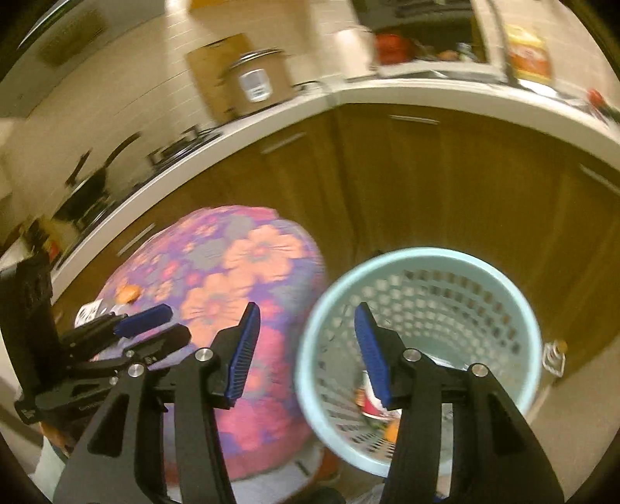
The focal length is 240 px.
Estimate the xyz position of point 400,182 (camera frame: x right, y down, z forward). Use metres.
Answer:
(0.291, -0.224, 0.703)

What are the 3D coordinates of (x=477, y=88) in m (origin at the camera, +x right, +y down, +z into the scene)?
(0.354, -0.344, 0.316)

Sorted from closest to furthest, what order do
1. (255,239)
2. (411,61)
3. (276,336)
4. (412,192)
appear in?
(276,336), (255,239), (412,192), (411,61)

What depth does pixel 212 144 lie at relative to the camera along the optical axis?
0.542 meters

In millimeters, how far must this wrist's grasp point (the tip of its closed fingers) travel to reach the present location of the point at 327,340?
160

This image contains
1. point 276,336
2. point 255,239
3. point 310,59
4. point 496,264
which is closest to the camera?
point 276,336

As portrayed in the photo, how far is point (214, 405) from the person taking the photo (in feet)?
0.213

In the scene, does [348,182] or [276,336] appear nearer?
[276,336]

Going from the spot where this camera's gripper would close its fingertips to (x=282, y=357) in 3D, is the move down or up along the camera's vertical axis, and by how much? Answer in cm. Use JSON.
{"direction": "down", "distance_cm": 5.9}

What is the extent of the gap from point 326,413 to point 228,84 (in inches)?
40.00

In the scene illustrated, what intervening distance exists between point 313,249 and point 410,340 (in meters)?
0.260

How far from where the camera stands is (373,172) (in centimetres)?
78.8

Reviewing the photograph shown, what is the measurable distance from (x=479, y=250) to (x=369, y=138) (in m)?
0.483

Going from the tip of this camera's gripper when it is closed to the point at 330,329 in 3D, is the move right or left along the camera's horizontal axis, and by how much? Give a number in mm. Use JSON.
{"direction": "right", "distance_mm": 24}

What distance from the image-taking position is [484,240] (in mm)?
527

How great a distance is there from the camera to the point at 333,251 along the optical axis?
3.103 feet

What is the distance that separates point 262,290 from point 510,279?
65.9cm

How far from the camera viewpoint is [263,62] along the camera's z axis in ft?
2.116

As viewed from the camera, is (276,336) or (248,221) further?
(248,221)

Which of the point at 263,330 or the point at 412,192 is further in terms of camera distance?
the point at 412,192

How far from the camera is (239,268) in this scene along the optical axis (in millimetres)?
298

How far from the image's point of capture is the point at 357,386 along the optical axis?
342mm

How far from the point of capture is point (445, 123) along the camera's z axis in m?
0.432

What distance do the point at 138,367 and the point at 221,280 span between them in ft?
0.773

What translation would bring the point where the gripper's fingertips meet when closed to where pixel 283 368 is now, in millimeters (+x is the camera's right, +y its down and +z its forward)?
(-25, 68, 68)

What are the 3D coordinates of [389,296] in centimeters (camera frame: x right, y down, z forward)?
(11.7, 6.5, 33.2)

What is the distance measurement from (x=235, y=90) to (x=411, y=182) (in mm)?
714
